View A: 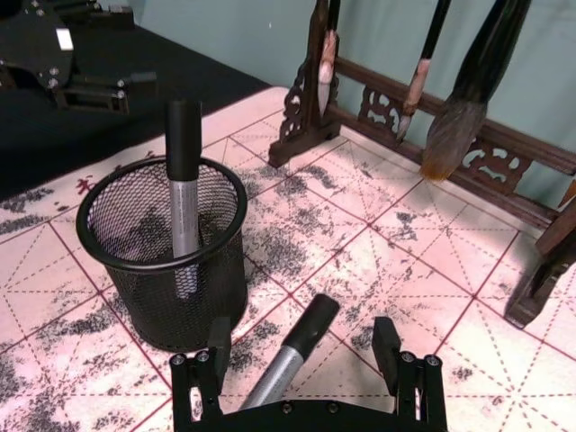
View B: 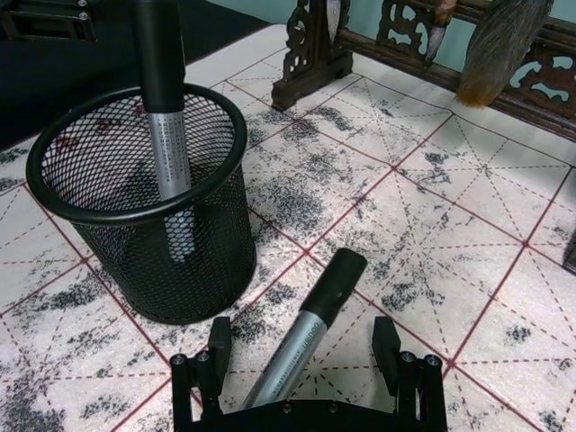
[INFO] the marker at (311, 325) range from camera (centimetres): 18.1
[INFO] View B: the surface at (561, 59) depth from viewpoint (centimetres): 20.4
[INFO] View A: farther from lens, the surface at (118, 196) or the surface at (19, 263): surface at (19, 263)
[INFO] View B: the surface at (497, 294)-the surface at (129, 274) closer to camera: surface at (129, 274)
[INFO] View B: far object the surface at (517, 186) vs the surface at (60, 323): surface at (517, 186)
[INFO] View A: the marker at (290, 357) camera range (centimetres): 21.8
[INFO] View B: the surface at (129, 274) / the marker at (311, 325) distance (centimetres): 9.1
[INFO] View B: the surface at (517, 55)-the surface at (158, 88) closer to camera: surface at (158, 88)
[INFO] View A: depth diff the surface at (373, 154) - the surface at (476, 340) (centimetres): 15.4
